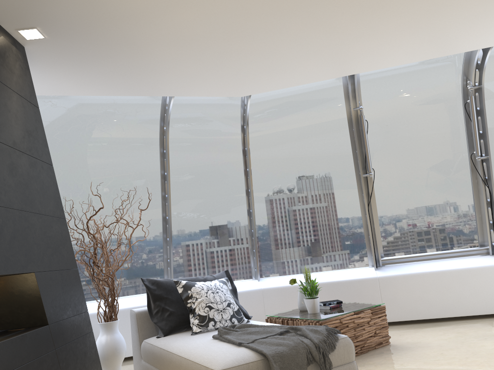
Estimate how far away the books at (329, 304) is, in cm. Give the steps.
Edge pixels: (319, 306), (342, 303)
Real size ≈ 25.6 cm
Apparent size = √((342 − 319)² + (306 − 303)²) = 23 px
Focal length ≈ 430 px
Distance = focal length × real size ÷ apparent size = 430 × 25.6 ÷ 23 = 478.6 cm
